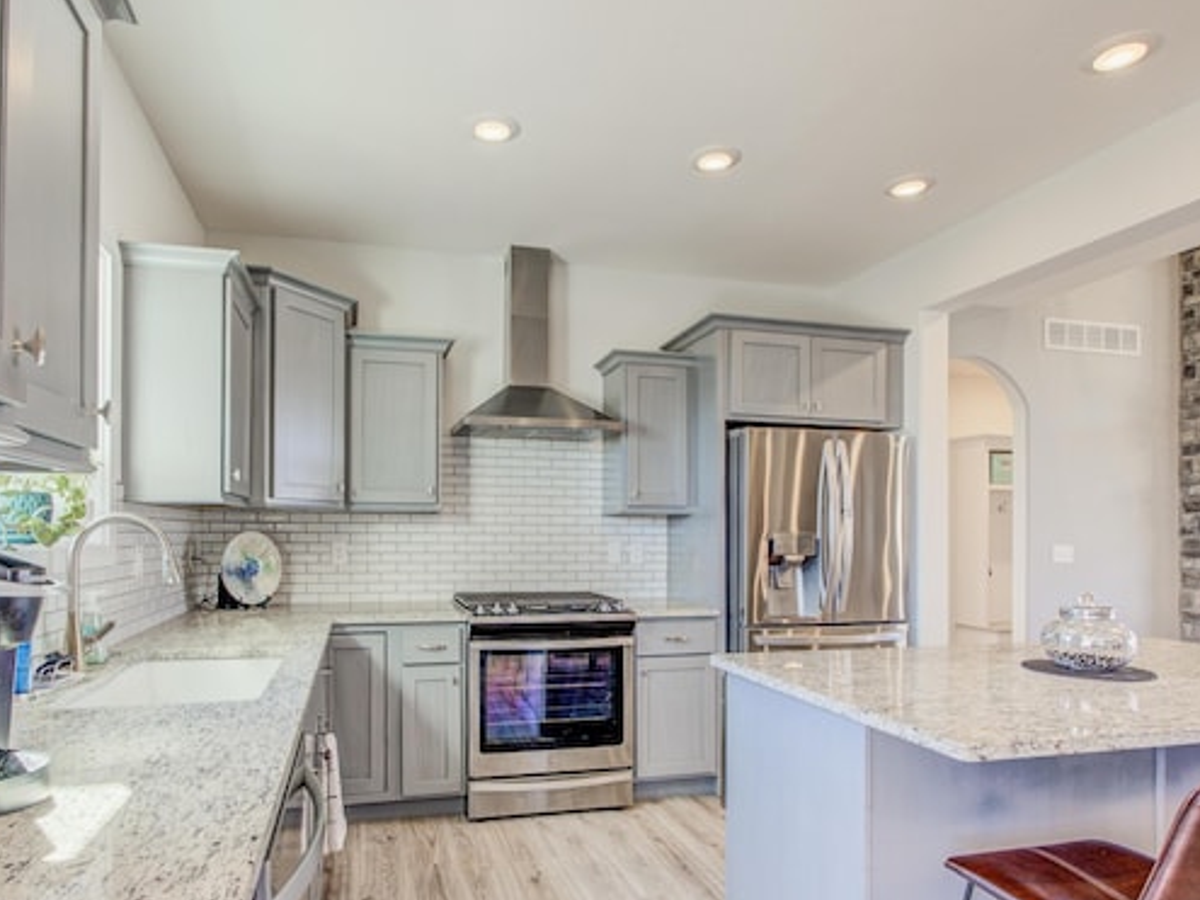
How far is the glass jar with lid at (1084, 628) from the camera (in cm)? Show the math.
Edge pixels: (1041, 639), (1137, 639)
Actual size: about 26.3 cm
Size in the image = 1137 - 1041 = 96 px
Focal length: about 830 px
Depth = focal length * actual size / size in the image = 830 * 26.3 / 96 = 227.4 cm
